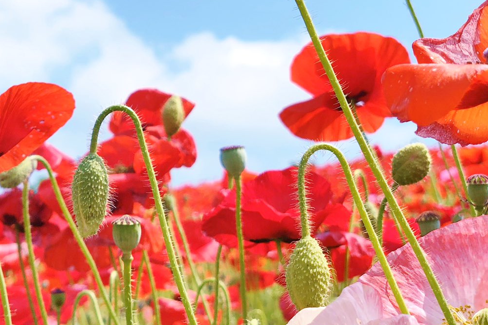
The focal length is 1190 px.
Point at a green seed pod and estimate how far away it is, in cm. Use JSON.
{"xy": [90, 195], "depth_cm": 32.9}
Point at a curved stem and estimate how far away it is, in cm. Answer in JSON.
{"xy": [166, 243], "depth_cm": 27.8}
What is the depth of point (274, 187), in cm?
44.7
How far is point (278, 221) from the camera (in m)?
0.438
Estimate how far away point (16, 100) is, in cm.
37.9
